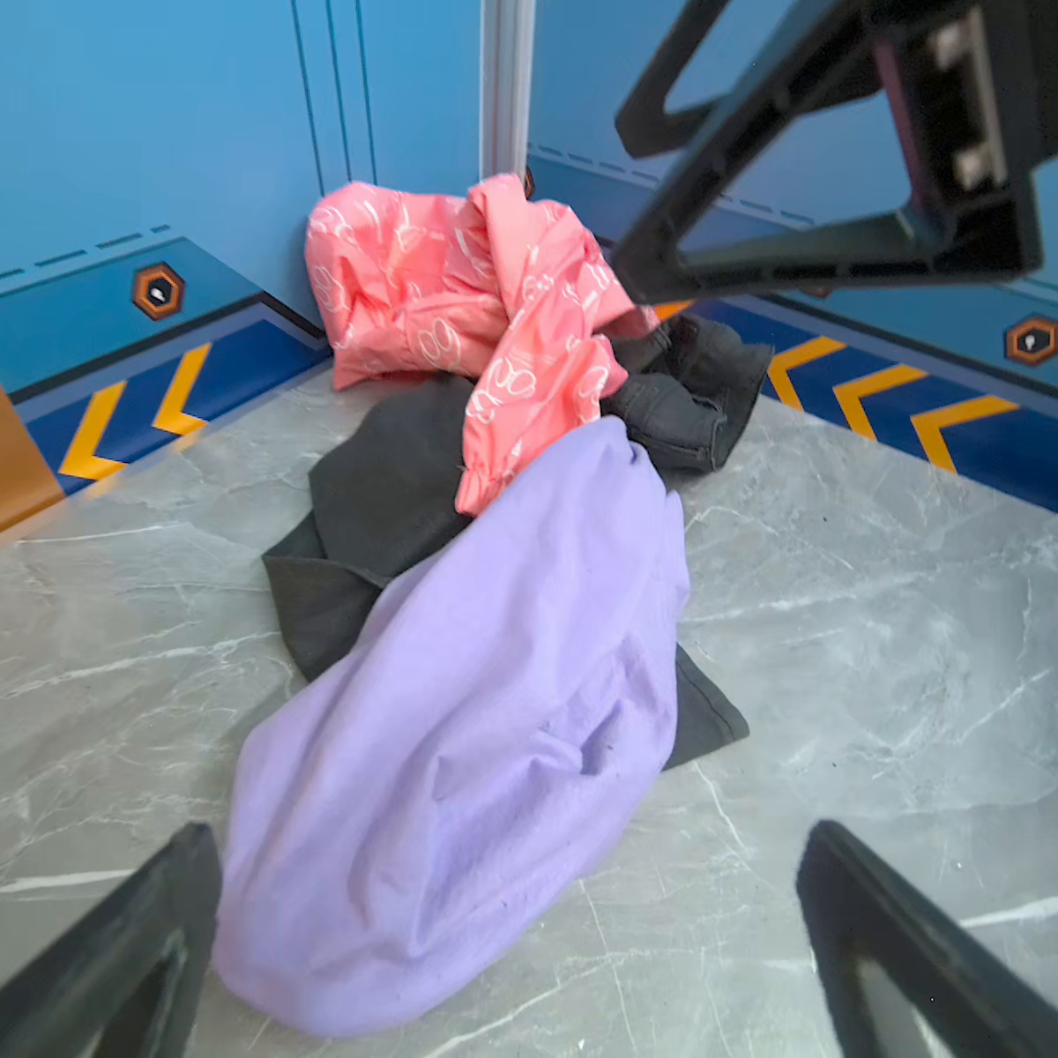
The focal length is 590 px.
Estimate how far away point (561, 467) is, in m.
0.351
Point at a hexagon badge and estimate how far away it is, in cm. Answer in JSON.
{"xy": [1039, 336], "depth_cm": 54.9}
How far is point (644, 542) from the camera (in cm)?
35.3
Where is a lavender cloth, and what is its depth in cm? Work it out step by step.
Location: (444, 780)
Edges: (223, 979), (682, 546)
Span in the image = √((682 - 223)² + (979 - 546)²) = 631 px
True span ≈ 31.2 cm
Depth = focal length × true span / span in the image = 590 × 31.2 / 631 = 29.2 cm
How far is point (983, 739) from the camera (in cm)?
39.0
